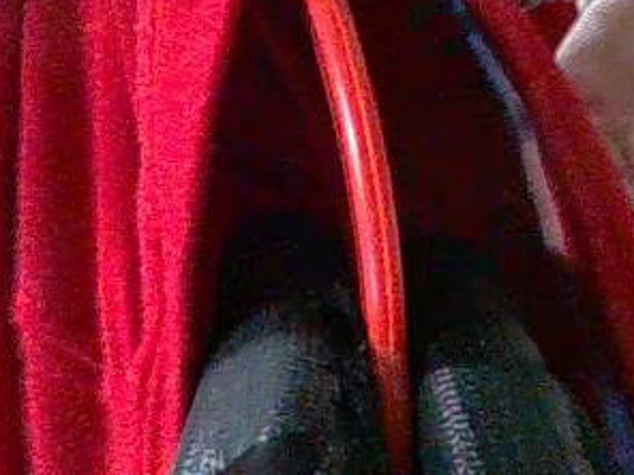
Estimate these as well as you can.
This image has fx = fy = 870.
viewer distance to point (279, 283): 3 in
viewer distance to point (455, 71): 4 in
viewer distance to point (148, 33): 4 in
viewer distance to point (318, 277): 3 in
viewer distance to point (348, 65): 3 in
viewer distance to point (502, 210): 4 in
